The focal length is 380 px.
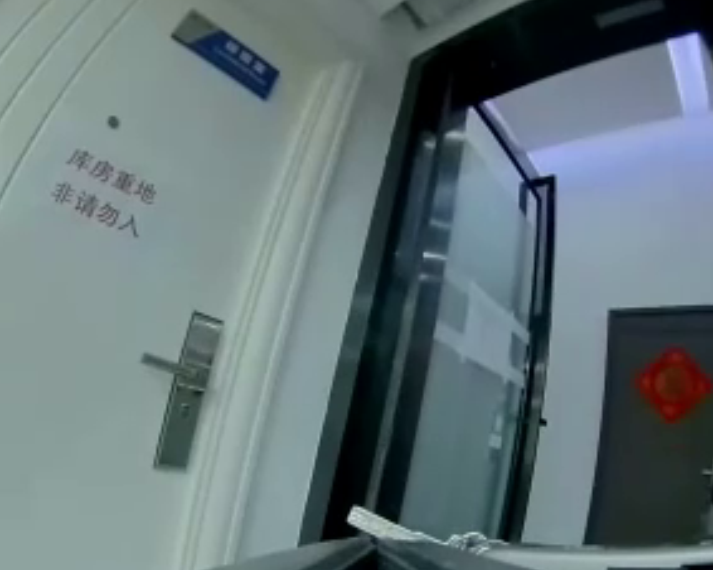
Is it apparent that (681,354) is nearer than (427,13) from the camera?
No

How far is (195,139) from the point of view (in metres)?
0.834

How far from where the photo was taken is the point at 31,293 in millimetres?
557

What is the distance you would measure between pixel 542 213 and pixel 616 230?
2.694 metres

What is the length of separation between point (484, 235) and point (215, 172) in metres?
0.899

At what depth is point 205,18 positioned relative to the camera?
885mm

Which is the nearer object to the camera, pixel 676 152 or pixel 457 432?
pixel 457 432

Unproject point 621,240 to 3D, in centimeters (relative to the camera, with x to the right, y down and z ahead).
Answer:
(276.9, -55.8, 358.3)

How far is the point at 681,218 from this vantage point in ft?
10.785

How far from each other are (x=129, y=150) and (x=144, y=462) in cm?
63.3

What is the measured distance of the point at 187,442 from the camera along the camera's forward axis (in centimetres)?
69.7

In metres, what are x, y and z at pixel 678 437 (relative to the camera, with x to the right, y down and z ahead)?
(2.774, 1.182, 2.469)

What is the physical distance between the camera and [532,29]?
1257 mm

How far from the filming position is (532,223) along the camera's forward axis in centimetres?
174.0

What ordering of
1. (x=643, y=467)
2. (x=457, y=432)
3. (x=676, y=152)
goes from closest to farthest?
1. (x=457, y=432)
2. (x=643, y=467)
3. (x=676, y=152)

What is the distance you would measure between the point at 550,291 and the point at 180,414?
58.19 inches

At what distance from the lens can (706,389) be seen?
2495 mm

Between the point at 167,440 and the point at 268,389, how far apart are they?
0.239 m

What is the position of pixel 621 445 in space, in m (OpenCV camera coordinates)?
(2.348, 1.323, 2.725)

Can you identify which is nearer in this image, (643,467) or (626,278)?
(643,467)

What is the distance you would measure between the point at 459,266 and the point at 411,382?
0.436 metres

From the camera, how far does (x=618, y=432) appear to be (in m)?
2.789

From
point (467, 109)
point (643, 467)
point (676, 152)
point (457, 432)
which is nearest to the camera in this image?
point (457, 432)
